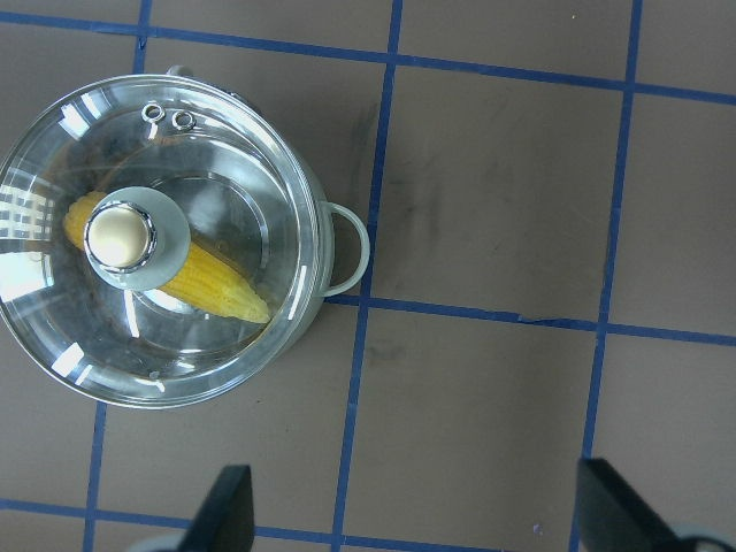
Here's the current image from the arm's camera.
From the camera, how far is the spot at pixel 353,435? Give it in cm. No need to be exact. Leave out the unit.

53

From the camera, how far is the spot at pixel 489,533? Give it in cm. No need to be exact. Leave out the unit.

53

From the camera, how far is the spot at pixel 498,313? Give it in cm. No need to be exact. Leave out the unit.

53

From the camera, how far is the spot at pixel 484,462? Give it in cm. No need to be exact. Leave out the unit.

53

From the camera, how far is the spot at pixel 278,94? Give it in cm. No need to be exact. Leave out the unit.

52

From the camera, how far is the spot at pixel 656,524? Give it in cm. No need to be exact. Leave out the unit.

11

